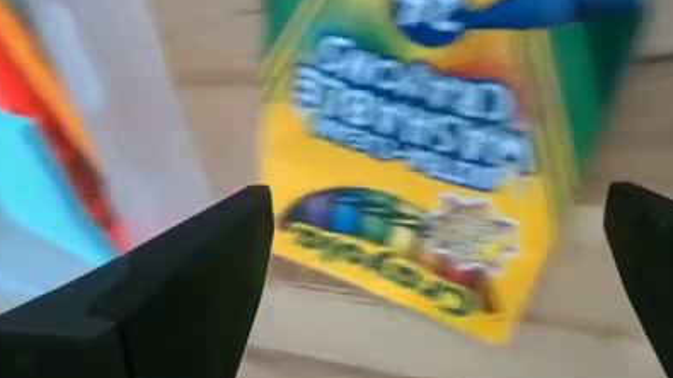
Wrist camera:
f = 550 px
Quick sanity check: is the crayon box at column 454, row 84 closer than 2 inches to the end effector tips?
Yes
